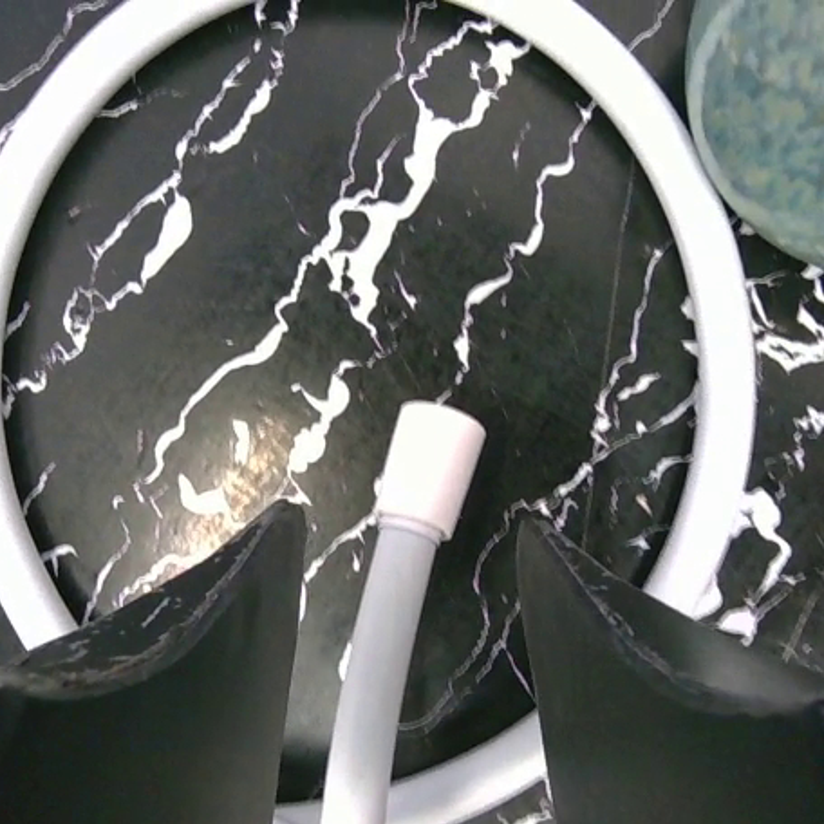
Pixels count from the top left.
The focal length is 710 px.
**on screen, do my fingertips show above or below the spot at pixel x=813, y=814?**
above

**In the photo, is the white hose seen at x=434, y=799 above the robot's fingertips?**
no

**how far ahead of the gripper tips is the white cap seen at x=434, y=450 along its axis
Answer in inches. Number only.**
1.0

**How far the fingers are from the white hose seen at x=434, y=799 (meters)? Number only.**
0.084

